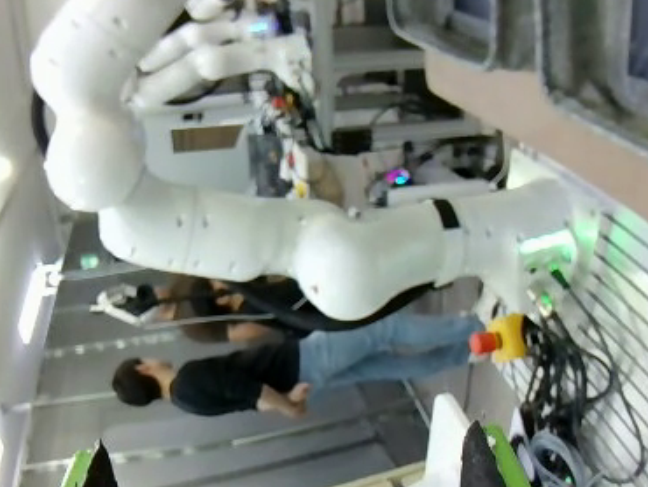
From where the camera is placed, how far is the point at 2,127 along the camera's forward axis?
13.326 feet

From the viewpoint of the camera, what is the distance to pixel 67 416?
371.2 cm

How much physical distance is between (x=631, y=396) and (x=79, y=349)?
13.221 ft

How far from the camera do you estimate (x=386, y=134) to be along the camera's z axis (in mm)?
2405

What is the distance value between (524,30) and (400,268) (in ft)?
1.113

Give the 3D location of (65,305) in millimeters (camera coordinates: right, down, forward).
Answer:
(-1941, 456, 4556)

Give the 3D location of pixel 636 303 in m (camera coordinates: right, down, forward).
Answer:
(0.396, 0.070, 0.744)

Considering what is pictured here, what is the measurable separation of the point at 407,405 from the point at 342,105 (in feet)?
7.619

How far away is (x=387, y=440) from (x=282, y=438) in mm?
657

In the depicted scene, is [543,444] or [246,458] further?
[246,458]

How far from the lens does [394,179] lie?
2728 mm

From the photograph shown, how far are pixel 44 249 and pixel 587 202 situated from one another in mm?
4565

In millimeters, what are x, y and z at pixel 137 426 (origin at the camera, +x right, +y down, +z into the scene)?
(-1155, 1138, 3775)

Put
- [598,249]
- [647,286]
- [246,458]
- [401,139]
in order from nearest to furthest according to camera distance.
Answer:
[647,286] → [598,249] → [401,139] → [246,458]

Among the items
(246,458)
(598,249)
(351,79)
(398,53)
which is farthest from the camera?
(246,458)

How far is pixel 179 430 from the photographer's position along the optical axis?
12.488ft

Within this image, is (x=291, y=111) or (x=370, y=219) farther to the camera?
(x=291, y=111)

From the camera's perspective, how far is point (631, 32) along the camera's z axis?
1.588 feet

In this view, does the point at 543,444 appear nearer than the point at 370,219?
No

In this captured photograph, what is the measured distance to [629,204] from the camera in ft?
1.769

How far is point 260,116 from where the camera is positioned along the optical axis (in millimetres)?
2910

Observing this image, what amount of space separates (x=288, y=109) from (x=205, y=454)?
7.406ft

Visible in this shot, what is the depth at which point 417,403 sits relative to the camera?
3981 mm
